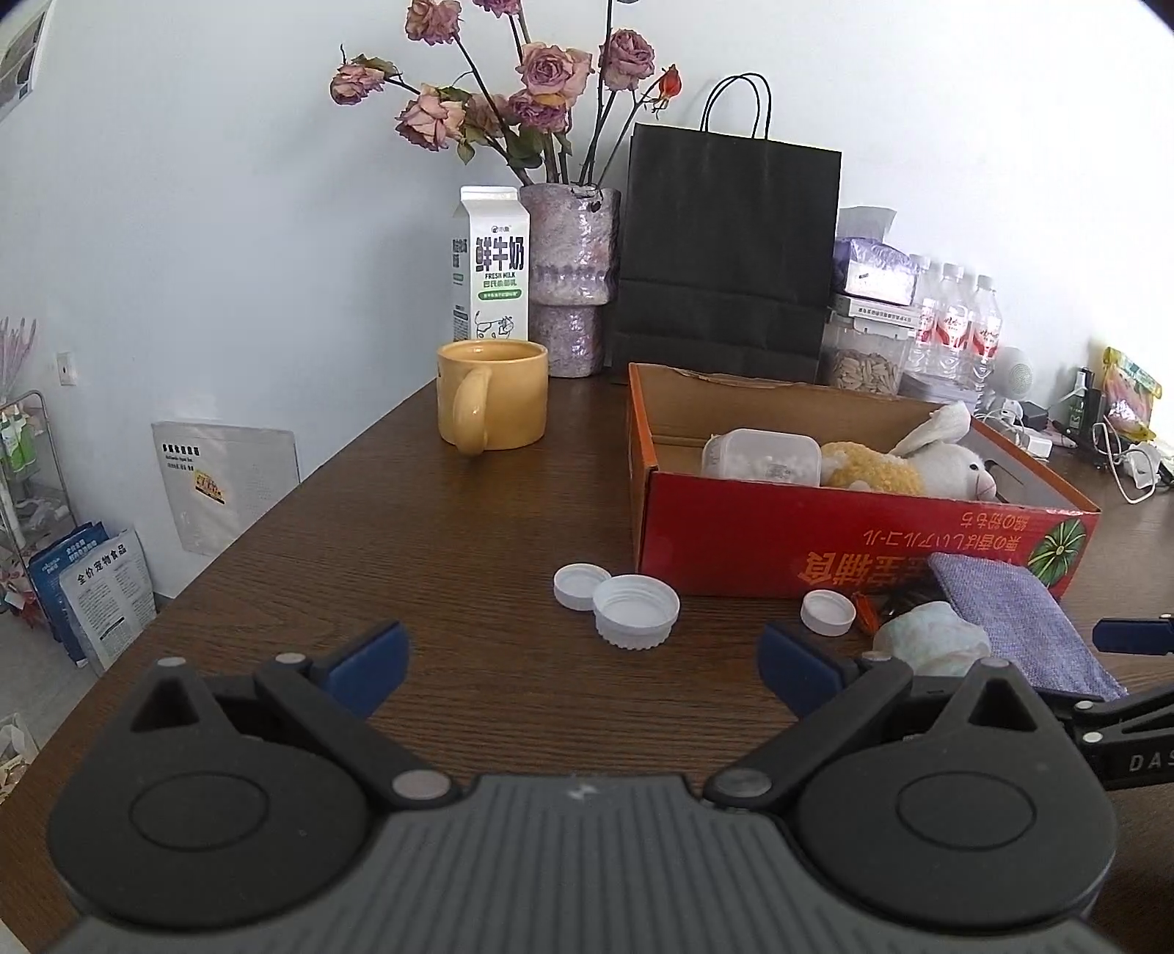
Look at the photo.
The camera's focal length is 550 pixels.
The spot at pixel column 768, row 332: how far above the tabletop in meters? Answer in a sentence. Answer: Its height is 0.082 meters.
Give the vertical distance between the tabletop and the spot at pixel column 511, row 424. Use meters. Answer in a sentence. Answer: It's 0.023 meters up.
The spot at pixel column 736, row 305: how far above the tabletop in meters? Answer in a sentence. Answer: Its height is 0.109 meters.
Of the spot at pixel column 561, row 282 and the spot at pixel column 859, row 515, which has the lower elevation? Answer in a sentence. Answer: The spot at pixel column 859, row 515 is lower.
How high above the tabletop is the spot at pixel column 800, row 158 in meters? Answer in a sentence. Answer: It's 0.301 meters up.
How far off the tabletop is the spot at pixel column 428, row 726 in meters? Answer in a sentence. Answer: It's 0.000 meters up.
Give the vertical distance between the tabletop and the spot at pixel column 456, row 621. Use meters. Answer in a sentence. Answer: Its height is 0.000 meters.
